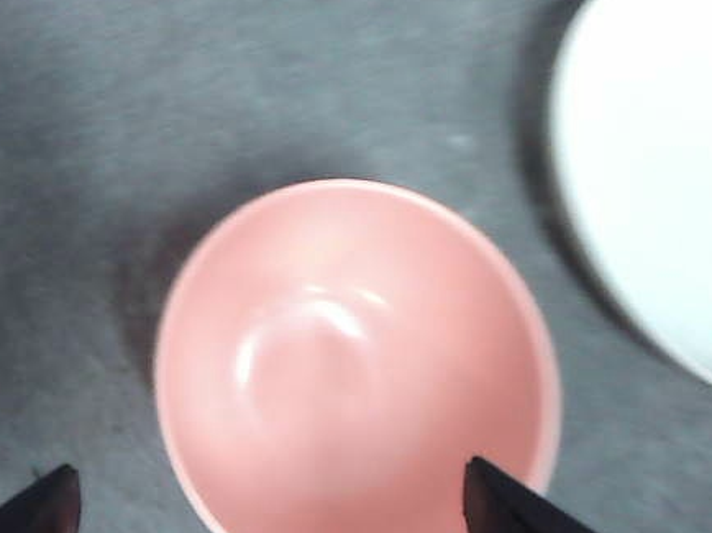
Operator: Does the white plate at [668, 89] lie to the right of the claw here? Reply YES or NO.
Robot: YES
Operator: Should the gripper move down or up in the image to line up with the white plate at [668, 89]?
Robot: up
Operator: On which side of the bowl at [355, 345] do the gripper's jaws appear in the photo, left or right?
Robot: left
Operator: For moving the bowl at [355, 345] to the white plate at [668, 89], state the direction in the image: up or down.
Robot: up
